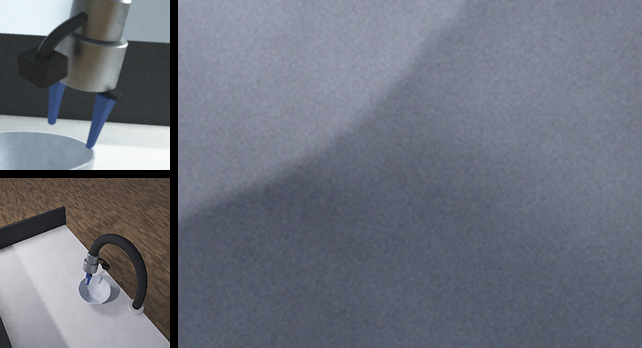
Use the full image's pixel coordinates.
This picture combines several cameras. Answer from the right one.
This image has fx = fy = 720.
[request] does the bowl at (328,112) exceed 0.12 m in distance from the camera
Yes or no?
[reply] Yes
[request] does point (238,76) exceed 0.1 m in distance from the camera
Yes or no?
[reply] Yes
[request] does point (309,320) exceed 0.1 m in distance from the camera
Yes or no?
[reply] Yes
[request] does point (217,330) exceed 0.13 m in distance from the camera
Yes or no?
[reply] Yes
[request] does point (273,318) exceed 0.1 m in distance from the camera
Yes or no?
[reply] Yes
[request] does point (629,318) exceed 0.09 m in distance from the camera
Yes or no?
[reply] Yes
